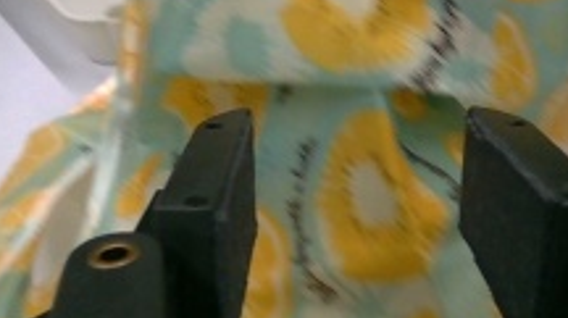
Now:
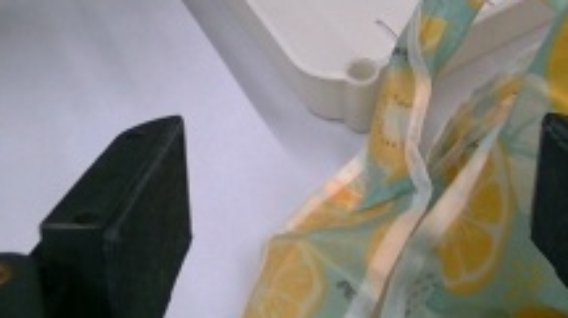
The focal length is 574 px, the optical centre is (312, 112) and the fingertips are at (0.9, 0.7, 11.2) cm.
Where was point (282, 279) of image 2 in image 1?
[33, 148]
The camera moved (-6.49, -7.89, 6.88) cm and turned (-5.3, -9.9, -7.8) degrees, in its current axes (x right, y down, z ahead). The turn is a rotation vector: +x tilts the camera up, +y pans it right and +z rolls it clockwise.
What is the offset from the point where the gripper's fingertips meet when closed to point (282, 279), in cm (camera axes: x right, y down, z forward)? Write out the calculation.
Match in image 1: (33, 148)
Lens distortion: small
With the camera's turn undone = (33, 148) rotated by (5.3, 9.9, 7.8) degrees = (148, 65)
Parallax in y = 65 − 279 = -214 px
Pixels from centre = 65 − 112 = -47 px
Depth = (focal length × move down − pixels from centre × move ahead) ÷ parallax = (574 × (-7.89) − (-47) × 6.88) ÷ (-214) = (-4528.86 − (-323.36)) ÷ (-214) = -4205.5 ÷ (-214) = 19.7 cm
Right of the camera = (x − centre x) × depth ÷ focal length = (282 − 312) × 19.7 ÷ 574 = -1.0 cm
Down from the camera = (y − centre y) × depth ÷ focal length = (279 − 112) × 19.7 ÷ 574 = 5.7 cm
Offset = (right, down, depth) − fingertips = (-1.0, 5.7, 19.7) − (0.9, 0.7, 11.2) = (-1.9, 5.0, 8.5) cm
Would closing now pinch that exact spot? no
